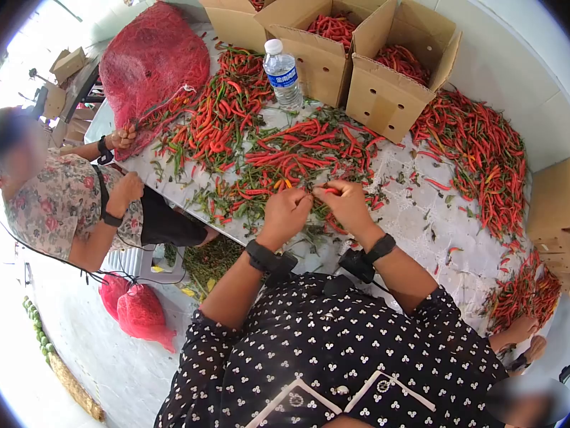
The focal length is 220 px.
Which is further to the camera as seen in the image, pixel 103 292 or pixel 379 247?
pixel 103 292

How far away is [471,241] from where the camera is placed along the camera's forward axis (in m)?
0.43

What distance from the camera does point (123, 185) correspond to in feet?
1.46

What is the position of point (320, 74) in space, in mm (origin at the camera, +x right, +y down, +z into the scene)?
(75, -304, 403)

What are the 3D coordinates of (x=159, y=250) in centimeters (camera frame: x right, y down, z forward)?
(-85.1, 23.8, 129.7)

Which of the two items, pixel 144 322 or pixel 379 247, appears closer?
pixel 379 247

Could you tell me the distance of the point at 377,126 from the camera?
444 millimetres

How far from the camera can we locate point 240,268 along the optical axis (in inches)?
13.24

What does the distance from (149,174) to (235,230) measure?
32.5 centimetres

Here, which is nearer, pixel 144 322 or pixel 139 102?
pixel 139 102

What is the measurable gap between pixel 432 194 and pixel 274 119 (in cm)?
44.4

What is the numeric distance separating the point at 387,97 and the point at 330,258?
354mm

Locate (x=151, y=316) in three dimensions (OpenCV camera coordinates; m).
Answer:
(-0.789, 0.582, 1.004)

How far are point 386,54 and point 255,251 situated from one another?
54.4 centimetres

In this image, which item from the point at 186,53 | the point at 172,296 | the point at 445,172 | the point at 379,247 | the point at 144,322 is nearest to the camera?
the point at 379,247

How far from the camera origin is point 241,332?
316 mm

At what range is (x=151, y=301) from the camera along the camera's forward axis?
1100 mm

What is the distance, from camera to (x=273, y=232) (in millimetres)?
353

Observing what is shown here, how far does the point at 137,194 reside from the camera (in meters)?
0.47

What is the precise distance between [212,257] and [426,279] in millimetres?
1086

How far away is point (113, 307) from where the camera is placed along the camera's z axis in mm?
1104

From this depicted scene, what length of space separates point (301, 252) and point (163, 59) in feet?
2.39

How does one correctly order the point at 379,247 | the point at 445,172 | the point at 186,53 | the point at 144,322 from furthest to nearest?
1. the point at 144,322
2. the point at 186,53
3. the point at 445,172
4. the point at 379,247
